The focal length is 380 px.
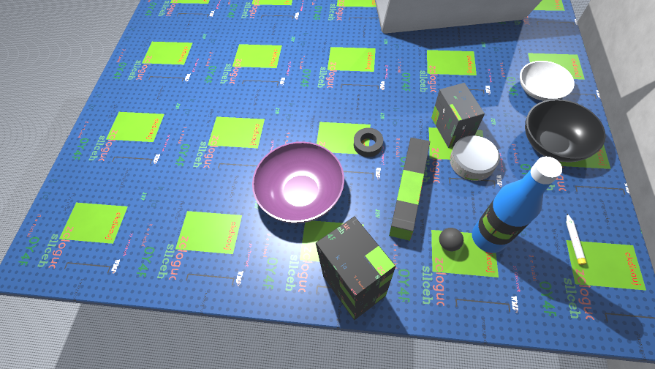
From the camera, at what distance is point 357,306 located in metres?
0.532

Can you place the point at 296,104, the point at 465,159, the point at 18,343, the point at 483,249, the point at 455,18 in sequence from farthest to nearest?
the point at 18,343 > the point at 455,18 > the point at 296,104 > the point at 465,159 > the point at 483,249

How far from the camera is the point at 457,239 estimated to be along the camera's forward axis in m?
0.629

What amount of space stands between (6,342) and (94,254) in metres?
1.109

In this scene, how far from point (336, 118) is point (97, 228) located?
0.512m

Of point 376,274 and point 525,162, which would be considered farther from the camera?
point 525,162

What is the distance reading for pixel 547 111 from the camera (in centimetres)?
76.2

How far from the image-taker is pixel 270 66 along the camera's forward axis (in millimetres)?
899

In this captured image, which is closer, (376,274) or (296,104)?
(376,274)

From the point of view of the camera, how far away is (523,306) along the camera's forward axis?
23.96 inches

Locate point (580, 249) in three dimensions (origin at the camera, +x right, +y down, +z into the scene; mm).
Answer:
(421, 108, 636)

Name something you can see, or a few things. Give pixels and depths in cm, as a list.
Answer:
- marker [575, 241]: 64.4 cm
- bowl [564, 130]: 76.1 cm
- box [410, 189]: 67.0 cm

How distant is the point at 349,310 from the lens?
58.6 centimetres

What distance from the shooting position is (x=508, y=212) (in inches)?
21.12

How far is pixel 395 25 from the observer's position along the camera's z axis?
89.9 cm

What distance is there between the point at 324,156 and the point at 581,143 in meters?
0.498

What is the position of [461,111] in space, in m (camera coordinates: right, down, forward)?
(0.244, -0.133, 0.696)

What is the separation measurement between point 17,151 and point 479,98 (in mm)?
2056
